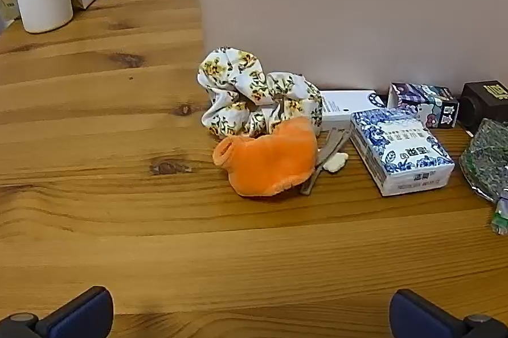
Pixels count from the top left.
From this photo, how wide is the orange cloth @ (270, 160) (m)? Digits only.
0.033

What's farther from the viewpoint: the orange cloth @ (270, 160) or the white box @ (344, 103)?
white box

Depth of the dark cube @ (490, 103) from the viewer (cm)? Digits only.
27.6

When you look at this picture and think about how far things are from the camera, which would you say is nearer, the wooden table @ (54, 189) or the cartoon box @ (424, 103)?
wooden table

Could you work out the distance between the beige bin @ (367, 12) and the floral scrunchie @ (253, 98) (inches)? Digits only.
3.9

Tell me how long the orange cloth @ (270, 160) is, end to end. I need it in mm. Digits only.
52

